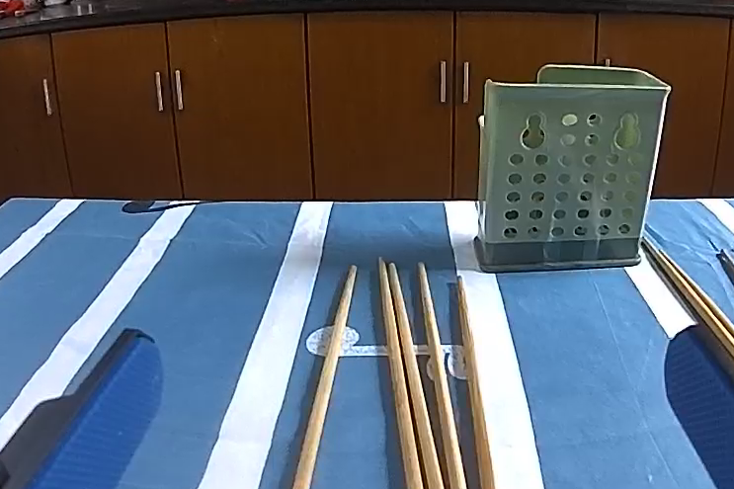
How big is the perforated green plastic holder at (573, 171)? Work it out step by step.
Physical span ≈ 15.6 cm
Opposite edges: (565, 267), (578, 64)
Apparent span = √((578 - 565)² + (267 - 64)²) = 203 px
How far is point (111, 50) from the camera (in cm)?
149.2
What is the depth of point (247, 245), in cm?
48.1
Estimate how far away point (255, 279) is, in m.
0.43
